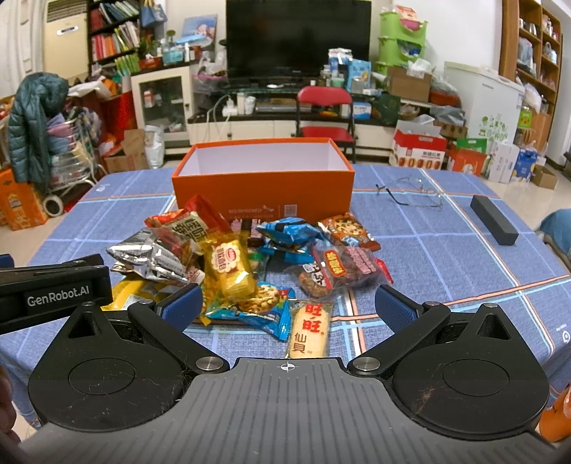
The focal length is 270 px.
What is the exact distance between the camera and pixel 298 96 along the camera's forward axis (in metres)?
1.353

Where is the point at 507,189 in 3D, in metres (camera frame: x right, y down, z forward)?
(1.694, -0.273, 1.576)

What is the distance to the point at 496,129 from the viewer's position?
1503mm

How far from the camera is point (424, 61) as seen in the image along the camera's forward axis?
4.788 ft

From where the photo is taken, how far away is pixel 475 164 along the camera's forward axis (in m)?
1.505

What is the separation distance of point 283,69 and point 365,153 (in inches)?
32.95

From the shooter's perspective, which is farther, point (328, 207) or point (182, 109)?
point (182, 109)

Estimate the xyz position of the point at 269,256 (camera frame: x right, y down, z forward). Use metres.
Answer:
(-0.033, 0.046, 0.382)

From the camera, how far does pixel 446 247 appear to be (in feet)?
1.355

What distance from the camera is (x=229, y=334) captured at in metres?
0.283

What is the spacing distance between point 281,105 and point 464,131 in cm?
130.7

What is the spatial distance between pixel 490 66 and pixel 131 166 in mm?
3118

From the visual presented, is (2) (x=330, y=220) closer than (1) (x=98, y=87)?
Yes

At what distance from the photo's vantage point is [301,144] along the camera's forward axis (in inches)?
21.12

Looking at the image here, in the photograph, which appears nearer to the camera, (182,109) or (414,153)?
(414,153)

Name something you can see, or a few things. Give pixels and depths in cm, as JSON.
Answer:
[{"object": "orange box", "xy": [264, 186], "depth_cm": 39.9}, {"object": "red folding chair", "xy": [324, 96], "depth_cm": 134.8}, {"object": "pale rice cracker packet", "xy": [310, 329], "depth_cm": 26.7}, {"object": "dark oblong case", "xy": [494, 224], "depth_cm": 44.2}]

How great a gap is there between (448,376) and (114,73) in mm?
2368

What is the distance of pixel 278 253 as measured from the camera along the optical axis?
349 millimetres
